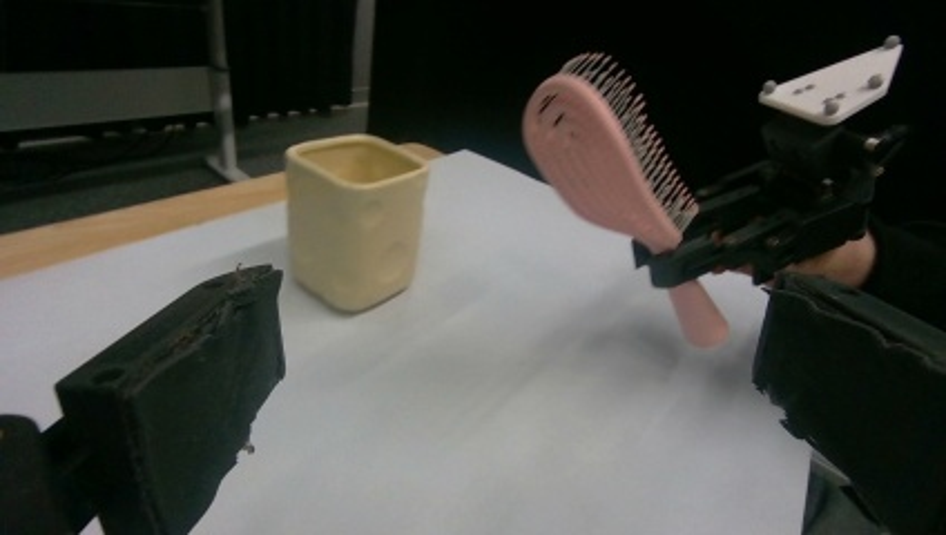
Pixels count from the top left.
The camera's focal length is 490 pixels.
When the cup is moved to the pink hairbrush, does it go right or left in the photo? right
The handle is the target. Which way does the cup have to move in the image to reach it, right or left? right
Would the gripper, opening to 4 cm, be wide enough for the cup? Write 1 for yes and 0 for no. 0
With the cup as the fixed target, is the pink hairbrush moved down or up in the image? down
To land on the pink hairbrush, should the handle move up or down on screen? up
